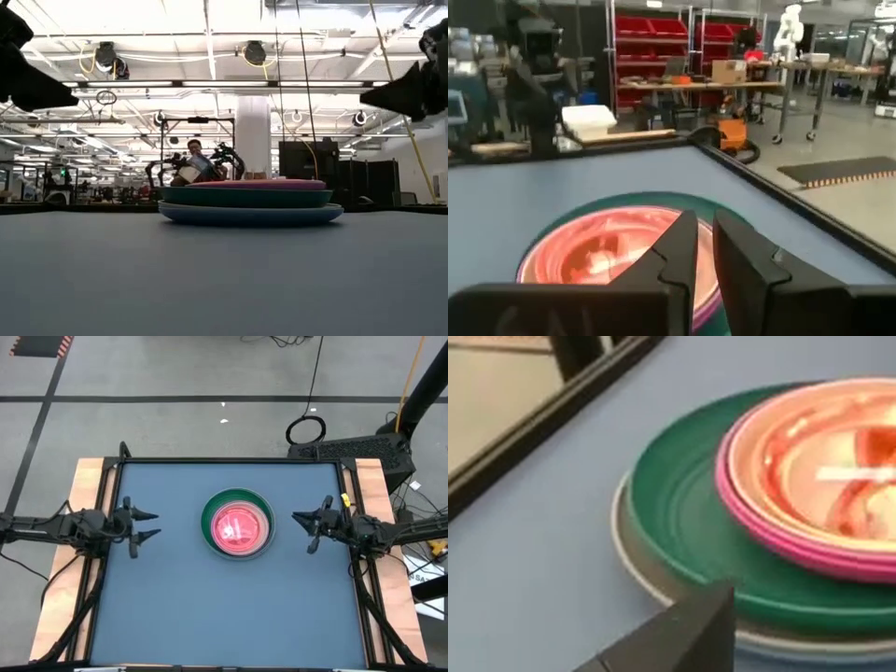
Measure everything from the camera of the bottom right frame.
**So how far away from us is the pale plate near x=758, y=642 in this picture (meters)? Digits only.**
0.295

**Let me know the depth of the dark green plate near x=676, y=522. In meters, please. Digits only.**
0.388

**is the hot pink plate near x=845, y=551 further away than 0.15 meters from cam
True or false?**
True

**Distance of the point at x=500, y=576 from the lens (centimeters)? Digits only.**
41.2

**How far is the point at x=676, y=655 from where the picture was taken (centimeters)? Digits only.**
7.6

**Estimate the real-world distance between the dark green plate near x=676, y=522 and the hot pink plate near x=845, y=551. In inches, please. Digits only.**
4.7

